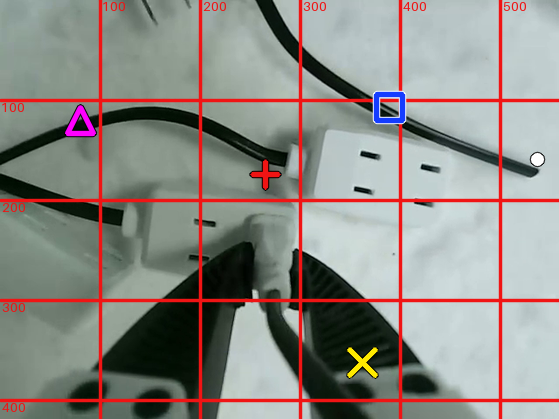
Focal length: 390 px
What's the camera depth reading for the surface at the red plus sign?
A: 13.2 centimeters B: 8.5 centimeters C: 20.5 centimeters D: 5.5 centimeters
A
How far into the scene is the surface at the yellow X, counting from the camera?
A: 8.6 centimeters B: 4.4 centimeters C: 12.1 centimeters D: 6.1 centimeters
A
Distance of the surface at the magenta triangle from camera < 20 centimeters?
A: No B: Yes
B
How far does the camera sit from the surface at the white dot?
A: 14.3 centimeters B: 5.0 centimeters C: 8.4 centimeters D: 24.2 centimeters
A
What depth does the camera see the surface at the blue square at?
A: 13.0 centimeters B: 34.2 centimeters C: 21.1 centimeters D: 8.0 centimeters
A
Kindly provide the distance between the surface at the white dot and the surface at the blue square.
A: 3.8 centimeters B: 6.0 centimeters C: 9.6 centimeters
B
